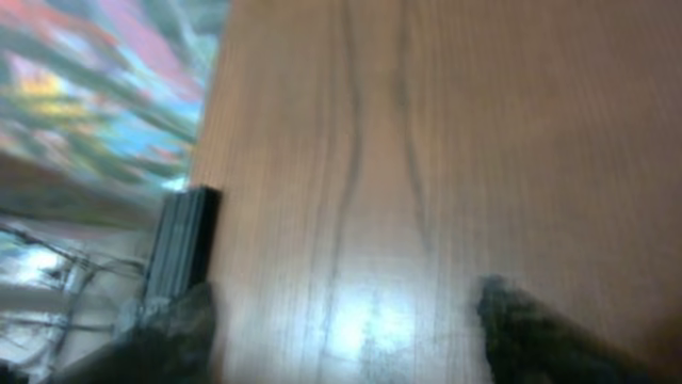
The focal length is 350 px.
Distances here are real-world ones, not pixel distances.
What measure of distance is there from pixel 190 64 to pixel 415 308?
704mm

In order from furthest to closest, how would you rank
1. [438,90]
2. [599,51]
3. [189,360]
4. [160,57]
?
[160,57]
[438,90]
[599,51]
[189,360]

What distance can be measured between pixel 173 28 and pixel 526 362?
0.739 metres

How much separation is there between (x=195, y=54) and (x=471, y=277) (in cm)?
69.2

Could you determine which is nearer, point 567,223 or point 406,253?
point 567,223

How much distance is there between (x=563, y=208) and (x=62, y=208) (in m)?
1.988

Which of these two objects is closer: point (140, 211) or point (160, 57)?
point (160, 57)

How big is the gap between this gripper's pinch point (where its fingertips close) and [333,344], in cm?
14.9

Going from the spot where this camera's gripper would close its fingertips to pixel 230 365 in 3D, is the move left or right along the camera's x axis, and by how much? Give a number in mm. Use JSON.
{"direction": "left", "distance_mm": 82}

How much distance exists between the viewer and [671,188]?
0.167 metres

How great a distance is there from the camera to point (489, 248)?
7.86 inches

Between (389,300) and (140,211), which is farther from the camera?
(140,211)

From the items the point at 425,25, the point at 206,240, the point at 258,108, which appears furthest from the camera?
the point at 258,108

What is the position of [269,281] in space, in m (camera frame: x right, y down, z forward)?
(-0.055, 0.072, 0.276)

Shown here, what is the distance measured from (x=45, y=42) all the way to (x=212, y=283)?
27.86 inches

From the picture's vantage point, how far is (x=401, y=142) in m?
0.258

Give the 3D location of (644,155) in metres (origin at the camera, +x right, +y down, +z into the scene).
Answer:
(0.158, -0.018, 0.177)

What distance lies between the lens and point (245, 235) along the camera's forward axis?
309mm

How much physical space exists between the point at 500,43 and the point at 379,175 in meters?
0.127

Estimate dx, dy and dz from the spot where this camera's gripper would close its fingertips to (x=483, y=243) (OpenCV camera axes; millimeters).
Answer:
(86, -4, 108)

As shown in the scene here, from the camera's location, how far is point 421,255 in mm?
219

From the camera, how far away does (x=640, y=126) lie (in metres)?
0.183

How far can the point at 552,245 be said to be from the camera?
18.4 cm

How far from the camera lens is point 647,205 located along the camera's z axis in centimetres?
16.9

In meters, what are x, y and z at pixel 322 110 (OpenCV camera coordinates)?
(-0.014, -0.073, 0.316)

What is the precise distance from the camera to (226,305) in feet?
0.953

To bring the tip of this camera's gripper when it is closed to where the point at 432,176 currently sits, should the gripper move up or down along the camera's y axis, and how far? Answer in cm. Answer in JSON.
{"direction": "up", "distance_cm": 4.4}
